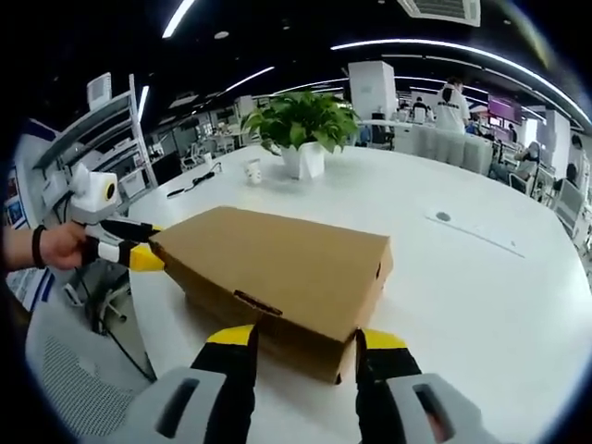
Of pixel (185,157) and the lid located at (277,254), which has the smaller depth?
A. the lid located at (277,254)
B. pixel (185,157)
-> A.
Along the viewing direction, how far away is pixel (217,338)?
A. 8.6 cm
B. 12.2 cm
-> A.
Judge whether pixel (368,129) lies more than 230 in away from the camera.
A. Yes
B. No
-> B.
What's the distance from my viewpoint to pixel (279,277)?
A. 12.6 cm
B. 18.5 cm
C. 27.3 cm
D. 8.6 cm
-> A.
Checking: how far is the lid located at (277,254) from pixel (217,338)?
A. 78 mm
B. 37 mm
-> A.
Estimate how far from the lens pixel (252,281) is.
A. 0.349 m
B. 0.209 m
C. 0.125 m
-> C.
